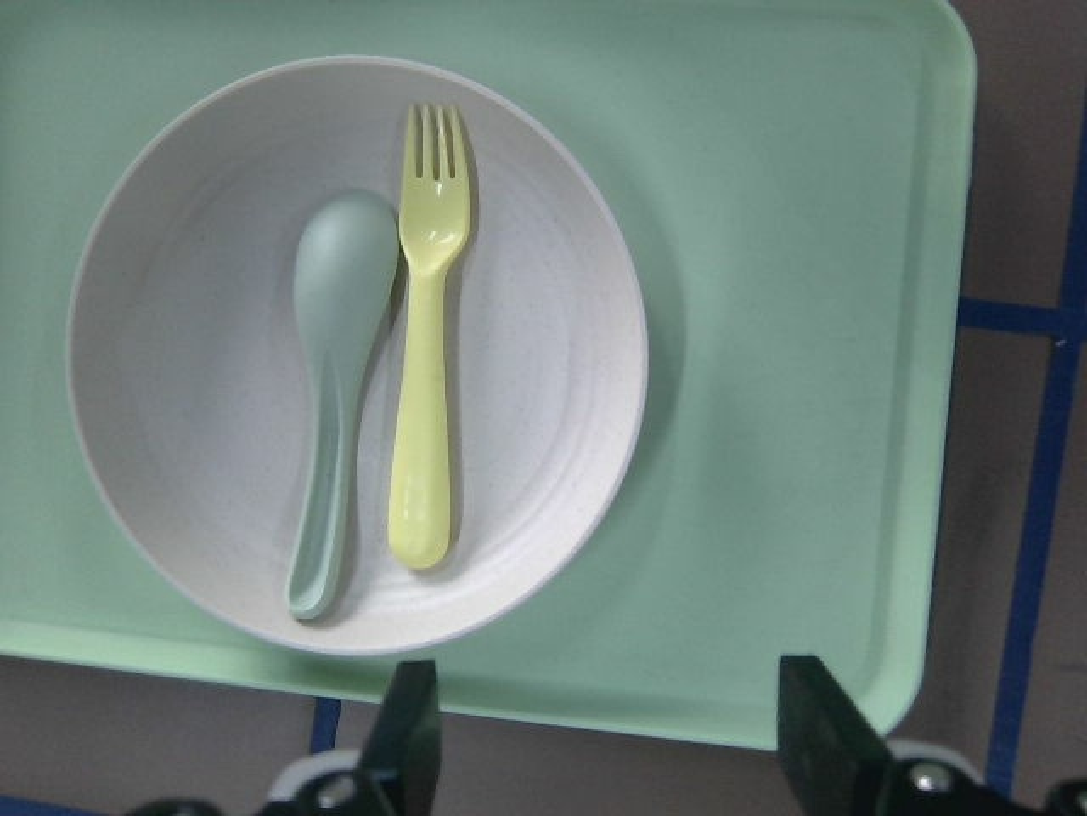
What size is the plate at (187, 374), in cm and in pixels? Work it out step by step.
True span ≈ 19.7 cm
Edge pixels: (357, 56), (357, 653)
Span in the image = 653 − 56 = 597 px
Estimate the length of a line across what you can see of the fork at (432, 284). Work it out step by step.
True span ≈ 15.8 cm
Edge pixels: (423, 568), (439, 108)
Span in the image = √((439 − 423)² + (568 − 108)²) = 460 px
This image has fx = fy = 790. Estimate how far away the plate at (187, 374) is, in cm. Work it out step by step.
Depth = focal length × true span ÷ span in the image = 790 × 19.7 ÷ 597 = 26.1 cm
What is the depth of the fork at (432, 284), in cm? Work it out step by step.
Depth = focal length × true span ÷ span in the image = 790 × 15.8 ÷ 460 = 27.1 cm
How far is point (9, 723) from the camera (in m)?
0.300
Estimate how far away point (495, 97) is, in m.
0.257
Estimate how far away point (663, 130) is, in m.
0.281
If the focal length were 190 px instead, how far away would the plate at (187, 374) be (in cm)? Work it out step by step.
Depth = focal length × true span ÷ span in the image = 190 × 19.7 ÷ 597 = 6.3 cm
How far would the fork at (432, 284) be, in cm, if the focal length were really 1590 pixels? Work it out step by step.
Depth = focal length × true span ÷ span in the image = 1590 × 15.8 ÷ 460 = 54.6 cm
